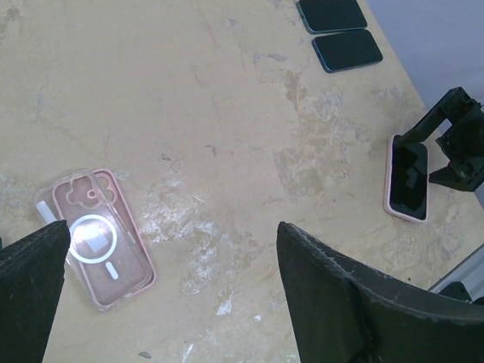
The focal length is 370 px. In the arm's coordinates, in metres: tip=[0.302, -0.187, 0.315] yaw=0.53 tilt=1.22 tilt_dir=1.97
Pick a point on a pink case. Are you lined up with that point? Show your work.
Pink case: at (107, 257)
Where the gripper would land, going straight down: (97, 278)
Error right in the image ≈ 0.010 m
Error up in the image ≈ 0.022 m
Image right, in the arm's axes = (cos(yaw), sin(yaw)) = (cos(0.53), sin(0.53)) = (0.863, 0.506)
Image up, in the arm's axes = (-sin(yaw), cos(yaw)) = (-0.506, 0.863)
Move = error right · image right + error up · image up = 0.010 · (0.863, 0.506) + 0.022 · (-0.506, 0.863) = (-0.003, 0.024) m
New position = tip + move = (0.302, -0.187) + (-0.003, 0.024) = (0.299, -0.163) m
Distance to move = √((-0.003)² + 0.024²) = 0.024 m
Lined up (within 0.02 m)? 0.024 ≥ 0.02, so no
